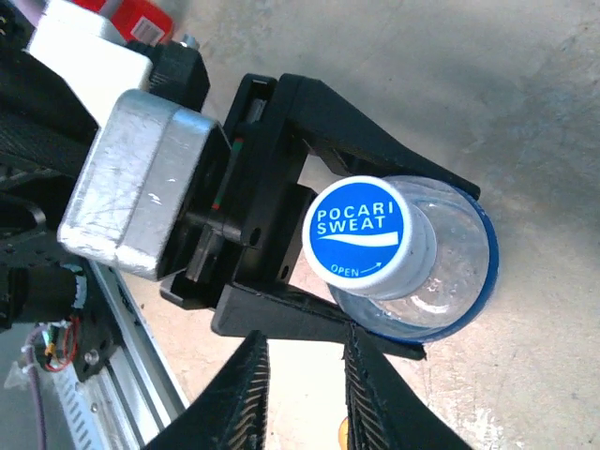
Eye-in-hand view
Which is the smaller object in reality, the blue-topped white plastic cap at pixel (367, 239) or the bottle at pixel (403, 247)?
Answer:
The blue-topped white plastic cap
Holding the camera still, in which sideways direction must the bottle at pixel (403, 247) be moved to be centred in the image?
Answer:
Left
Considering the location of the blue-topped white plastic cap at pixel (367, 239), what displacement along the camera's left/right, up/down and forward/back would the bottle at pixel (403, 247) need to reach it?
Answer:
0.3 in left / 0.1 in up / 0.1 in forward
